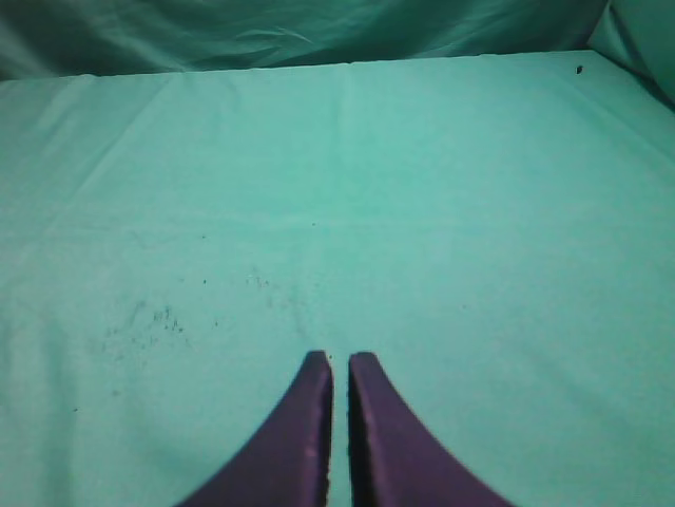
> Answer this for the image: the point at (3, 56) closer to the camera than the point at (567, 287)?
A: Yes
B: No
B
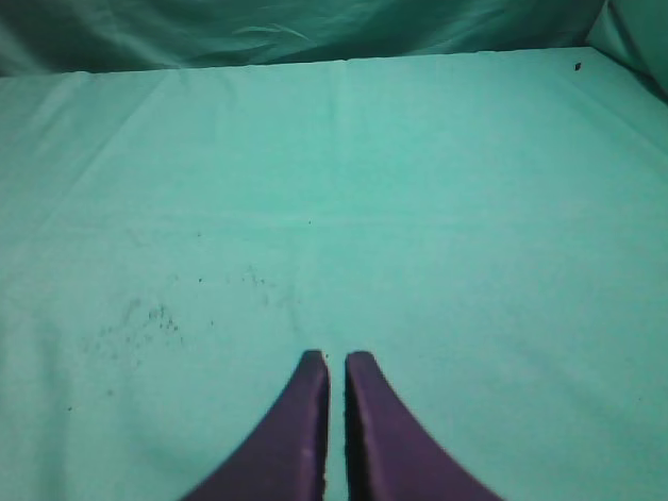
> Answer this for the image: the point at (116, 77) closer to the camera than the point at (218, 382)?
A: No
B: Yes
A
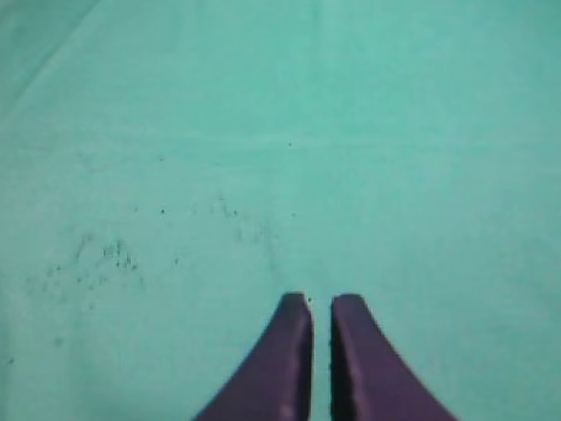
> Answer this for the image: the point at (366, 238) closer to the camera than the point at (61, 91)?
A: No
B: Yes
B
